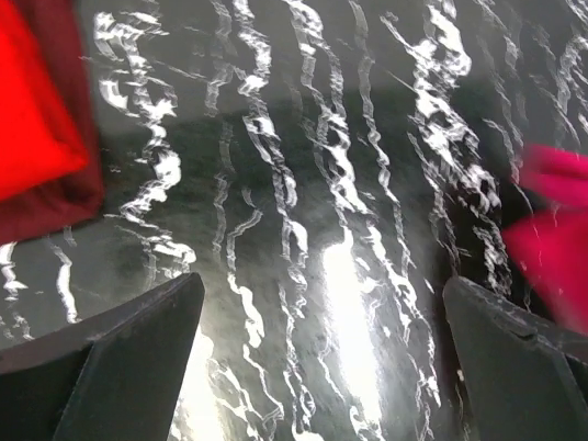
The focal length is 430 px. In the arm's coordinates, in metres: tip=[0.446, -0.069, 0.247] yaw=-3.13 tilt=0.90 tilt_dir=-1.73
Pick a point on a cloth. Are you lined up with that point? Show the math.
Cloth: at (37, 136)
Spot straight below the gripper: (270, 256)
Offset right in the picture ≈ -0.155 m
Offset up in the picture ≈ 0.080 m
Picture right, in the arm's axes = (cos(yaw), sin(yaw)) = (cos(-3.13), sin(-3.13)) = (-1.000, -0.012)
Picture up, in the arm's axes = (-sin(yaw), cos(yaw)) = (0.012, -1.000)
Move = offset right × picture right + offset up × picture up = -0.155 × (-1.000, -0.012) + 0.080 × (0.012, -1.000) = (0.156, -0.078) m
New position = tip + move = (0.446, -0.069) + (0.156, -0.078) = (0.602, -0.147) m
Distance to move = √(0.156² + (-0.078)²) = 0.174 m
Lined up (within 0.02 m)? 0.174 ≥ 0.02, so no
